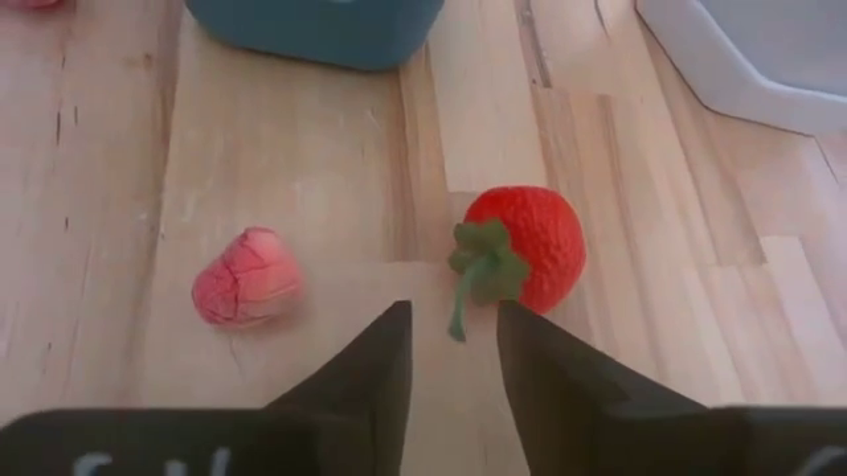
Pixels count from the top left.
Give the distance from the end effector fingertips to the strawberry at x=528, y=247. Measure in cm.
About 2.7 cm
